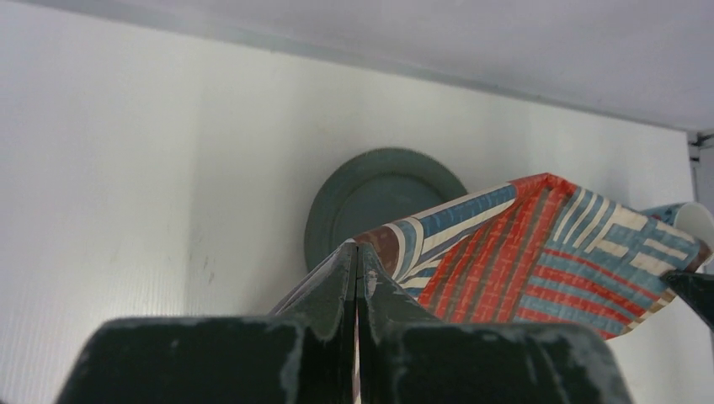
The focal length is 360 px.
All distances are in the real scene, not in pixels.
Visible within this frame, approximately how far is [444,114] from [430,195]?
0.12 metres

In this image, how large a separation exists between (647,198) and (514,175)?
0.27m

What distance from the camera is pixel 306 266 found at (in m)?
0.39

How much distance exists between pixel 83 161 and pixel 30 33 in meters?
0.13

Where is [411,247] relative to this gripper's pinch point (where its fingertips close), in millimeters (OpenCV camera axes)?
(25, 3, 26)

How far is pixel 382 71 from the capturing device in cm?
45.9

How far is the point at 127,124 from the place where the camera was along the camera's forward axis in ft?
1.17

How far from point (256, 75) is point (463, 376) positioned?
1.403 feet

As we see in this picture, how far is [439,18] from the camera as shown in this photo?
37.3 centimetres

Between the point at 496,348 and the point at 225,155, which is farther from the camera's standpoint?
the point at 225,155

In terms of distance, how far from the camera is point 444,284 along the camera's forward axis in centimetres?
33.4

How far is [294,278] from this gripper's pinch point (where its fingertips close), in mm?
258

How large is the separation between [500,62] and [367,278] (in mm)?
436

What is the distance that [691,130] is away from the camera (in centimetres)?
64.8

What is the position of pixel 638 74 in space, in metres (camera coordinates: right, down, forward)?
(0.361, -0.169, 0.471)

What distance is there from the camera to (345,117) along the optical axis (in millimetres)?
434

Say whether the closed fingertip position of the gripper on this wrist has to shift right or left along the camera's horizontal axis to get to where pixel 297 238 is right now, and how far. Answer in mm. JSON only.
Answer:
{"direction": "left", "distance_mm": 69}

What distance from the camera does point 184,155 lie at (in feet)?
1.21

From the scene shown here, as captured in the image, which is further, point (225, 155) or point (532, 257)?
point (225, 155)

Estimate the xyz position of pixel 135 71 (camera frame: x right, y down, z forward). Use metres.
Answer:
(-0.231, -0.134, 0.366)

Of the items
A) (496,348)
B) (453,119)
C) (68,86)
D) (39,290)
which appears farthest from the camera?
(453,119)

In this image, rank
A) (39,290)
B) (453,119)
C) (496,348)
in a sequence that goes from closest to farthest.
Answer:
(496,348) → (39,290) → (453,119)

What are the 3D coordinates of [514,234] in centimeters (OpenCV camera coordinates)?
(13.8, 2.8, 33.0)

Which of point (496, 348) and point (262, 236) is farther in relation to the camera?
point (262, 236)

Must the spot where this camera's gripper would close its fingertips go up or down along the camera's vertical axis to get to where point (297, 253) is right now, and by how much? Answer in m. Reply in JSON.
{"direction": "down", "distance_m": 0.036}

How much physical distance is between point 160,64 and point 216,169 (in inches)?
4.87

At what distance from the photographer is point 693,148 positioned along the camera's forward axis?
66.8cm
